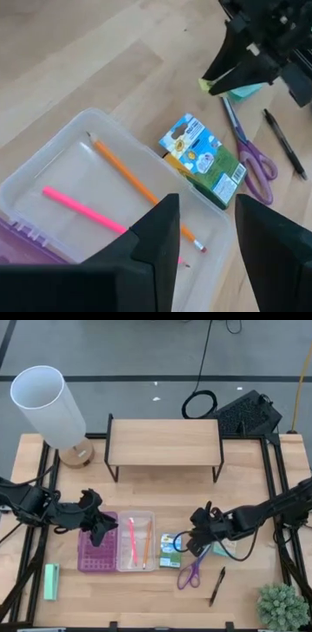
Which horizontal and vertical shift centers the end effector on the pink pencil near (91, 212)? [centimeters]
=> 10.2 centimetres to the left, 9.0 centimetres down
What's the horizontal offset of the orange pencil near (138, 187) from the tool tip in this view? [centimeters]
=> 6.1 centimetres to the left
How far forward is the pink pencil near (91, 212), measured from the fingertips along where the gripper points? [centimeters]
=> 14.6 centimetres
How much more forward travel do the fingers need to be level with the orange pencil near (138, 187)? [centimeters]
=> 19.0 centimetres
